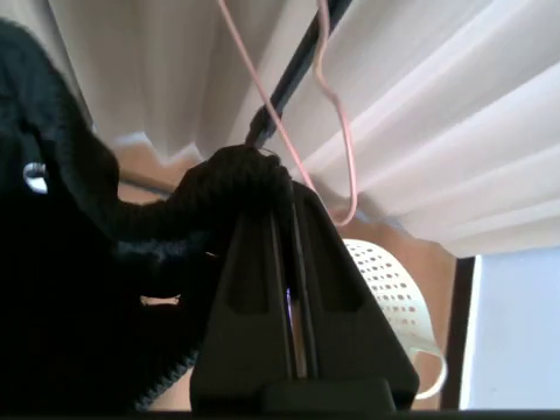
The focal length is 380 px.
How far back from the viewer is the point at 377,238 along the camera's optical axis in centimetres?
143.3

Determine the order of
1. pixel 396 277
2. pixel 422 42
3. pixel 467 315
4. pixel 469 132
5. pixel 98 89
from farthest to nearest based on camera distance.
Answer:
1. pixel 467 315
2. pixel 396 277
3. pixel 98 89
4. pixel 469 132
5. pixel 422 42

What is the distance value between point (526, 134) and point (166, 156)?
954mm

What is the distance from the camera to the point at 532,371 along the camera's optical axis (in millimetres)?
1104

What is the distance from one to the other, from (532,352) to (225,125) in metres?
1.065

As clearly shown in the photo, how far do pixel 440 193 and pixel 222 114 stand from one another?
62.0 centimetres

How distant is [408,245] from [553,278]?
44.9 centimetres

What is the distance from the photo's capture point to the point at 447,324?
4.684ft

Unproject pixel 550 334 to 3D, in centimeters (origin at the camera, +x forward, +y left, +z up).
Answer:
(109.3, -74.0, -34.2)

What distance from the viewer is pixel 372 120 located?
0.802m

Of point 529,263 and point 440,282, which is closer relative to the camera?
point 529,263

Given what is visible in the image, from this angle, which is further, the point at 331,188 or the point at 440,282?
the point at 440,282

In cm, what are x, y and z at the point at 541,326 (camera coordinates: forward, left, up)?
(112.1, -73.7, -32.8)

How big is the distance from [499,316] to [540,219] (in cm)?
36.6

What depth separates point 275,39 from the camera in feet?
1.995

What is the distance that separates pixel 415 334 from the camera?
3.474ft

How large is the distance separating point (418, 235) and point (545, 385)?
22.60 inches

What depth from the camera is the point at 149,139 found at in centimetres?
117.9

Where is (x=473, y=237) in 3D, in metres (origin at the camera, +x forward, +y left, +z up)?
(1.327, -0.647, -0.093)

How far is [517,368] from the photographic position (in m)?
1.146

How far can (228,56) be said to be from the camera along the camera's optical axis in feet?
2.437

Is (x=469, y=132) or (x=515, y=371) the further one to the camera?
(x=515, y=371)

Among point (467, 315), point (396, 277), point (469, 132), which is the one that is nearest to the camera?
point (469, 132)
